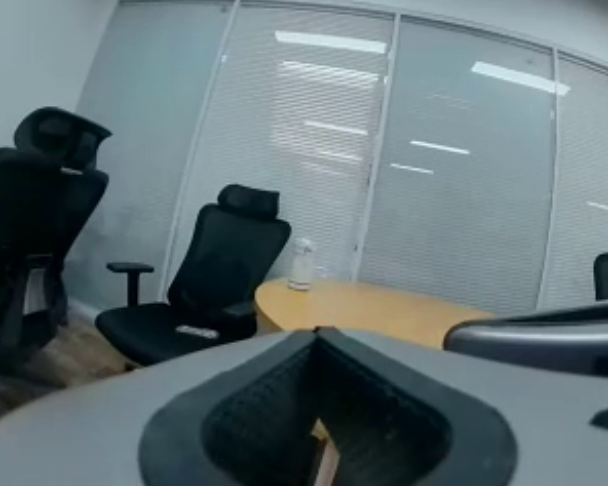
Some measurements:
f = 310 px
Q: Along the viewing direction, how far away is pixel (222, 74)?
Options: 1.68 m | 4.55 m | 2.76 m | 1.02 m
A: 1.68 m
Q: What's the camera depth reading for pixel (358, 113)?
Options: 1.60 m | 3.37 m
A: 1.60 m
Q: Checking: how far is pixel (424, 212) from my camera right now?
Options: 1.10 m | 1.59 m | 3.37 m | 2.32 m
A: 1.59 m
Q: Pixel (518, 208) — depth?
Options: 1.52 m | 5.78 m | 2.97 m | 0.78 m
A: 1.52 m
Q: Pixel (179, 228) — depth?
Options: 1.77 m | 2.92 m
A: 1.77 m
Q: Give me the depth of pixel (245, 103).
Options: 0.69 m | 0.44 m | 1.67 m | 1.07 m
A: 1.67 m
Q: Depth estimate for pixel (553, 39), please.
Options: 2.89 m | 1.39 m
A: 1.39 m
